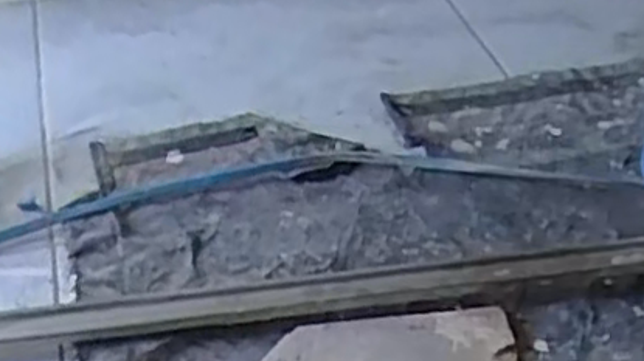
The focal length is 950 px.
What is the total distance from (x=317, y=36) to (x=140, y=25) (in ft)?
0.701

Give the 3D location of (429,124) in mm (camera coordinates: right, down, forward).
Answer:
(111, -57, 983)

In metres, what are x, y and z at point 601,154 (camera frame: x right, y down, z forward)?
(0.282, -0.027, 0.951)

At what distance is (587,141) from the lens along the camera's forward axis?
968 mm

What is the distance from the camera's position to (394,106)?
40.36 inches

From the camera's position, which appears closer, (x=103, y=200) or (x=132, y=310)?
(x=132, y=310)

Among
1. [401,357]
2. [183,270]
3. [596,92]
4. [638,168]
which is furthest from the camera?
[596,92]

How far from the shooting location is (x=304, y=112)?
1032 millimetres

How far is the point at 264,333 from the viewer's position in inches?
29.59

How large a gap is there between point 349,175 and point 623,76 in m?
0.361

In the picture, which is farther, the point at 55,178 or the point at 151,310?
the point at 55,178

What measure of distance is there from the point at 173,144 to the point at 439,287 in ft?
1.152

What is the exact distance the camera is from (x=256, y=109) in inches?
41.05

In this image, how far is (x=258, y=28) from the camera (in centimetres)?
121.6

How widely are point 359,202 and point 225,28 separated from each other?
0.408 metres

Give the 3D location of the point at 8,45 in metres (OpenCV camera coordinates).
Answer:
(-0.361, -0.155, 1.143)

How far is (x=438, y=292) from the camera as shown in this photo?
75.4 cm

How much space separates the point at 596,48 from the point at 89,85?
1.902ft

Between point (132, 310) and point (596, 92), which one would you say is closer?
point (132, 310)

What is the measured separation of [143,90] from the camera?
3.462ft

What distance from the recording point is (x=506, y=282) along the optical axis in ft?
2.489

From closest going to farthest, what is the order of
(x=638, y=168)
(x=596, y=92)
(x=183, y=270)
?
(x=183, y=270)
(x=638, y=168)
(x=596, y=92)

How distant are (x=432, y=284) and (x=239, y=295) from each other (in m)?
0.152
